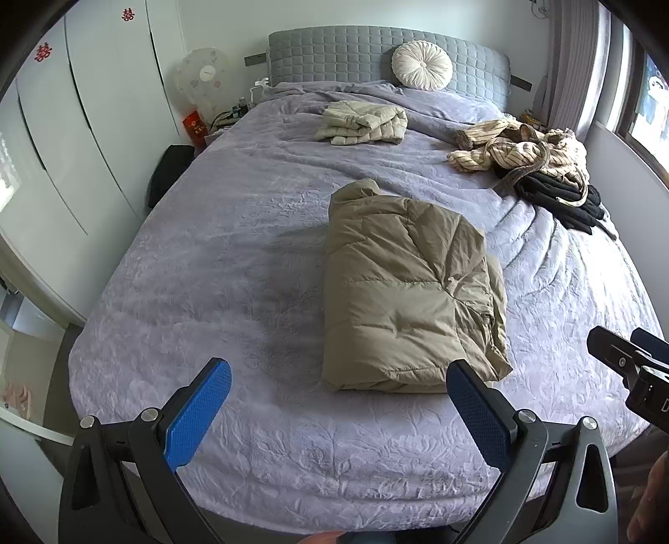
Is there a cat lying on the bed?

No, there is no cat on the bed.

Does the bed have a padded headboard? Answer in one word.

Yes

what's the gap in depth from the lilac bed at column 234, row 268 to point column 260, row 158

32.2 cm

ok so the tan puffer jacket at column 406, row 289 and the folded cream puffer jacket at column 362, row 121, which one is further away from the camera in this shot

the folded cream puffer jacket

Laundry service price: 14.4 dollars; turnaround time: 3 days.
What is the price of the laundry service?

14.4 dollars

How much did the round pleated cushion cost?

The photo can't show what the cushion cost.

